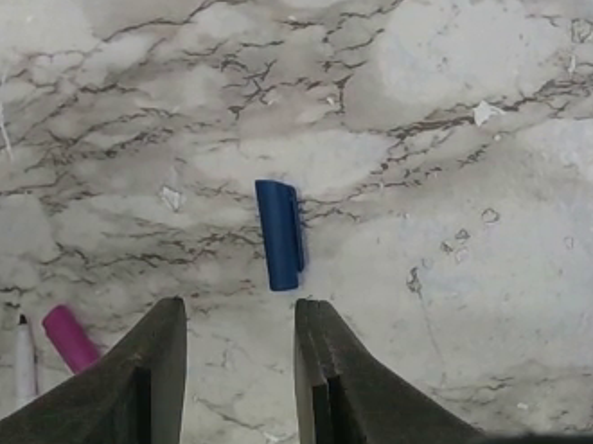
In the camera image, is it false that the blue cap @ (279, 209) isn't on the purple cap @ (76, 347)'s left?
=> no
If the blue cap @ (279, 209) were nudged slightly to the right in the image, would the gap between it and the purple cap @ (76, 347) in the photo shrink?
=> no
